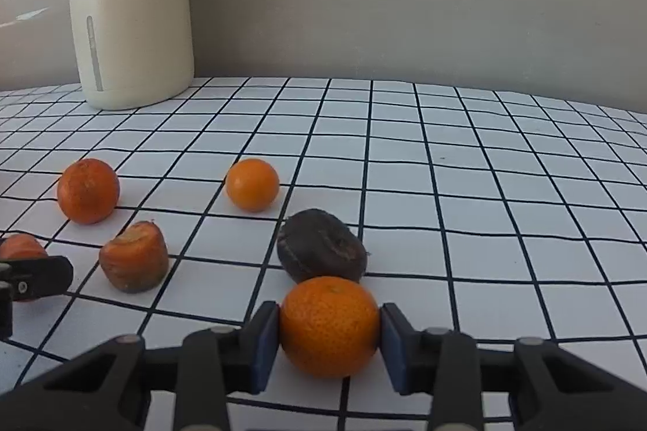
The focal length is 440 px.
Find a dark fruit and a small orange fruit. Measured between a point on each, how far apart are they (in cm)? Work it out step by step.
Dark fruit: pixel (316, 244), depth ≈ 18.5 cm
Small orange fruit: pixel (252, 183), depth ≈ 24.1 cm
Gap in the image plane ≈ 4.8 cm
Depth gap = 24.1 - 18.5 = 5.6 cm
Total distance = √(gap in the image plane² + depth gap²) = √(4.8² + 5.6²) = 7.4 cm
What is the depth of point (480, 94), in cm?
43.9
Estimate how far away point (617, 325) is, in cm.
17.5
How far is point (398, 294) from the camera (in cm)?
19.9
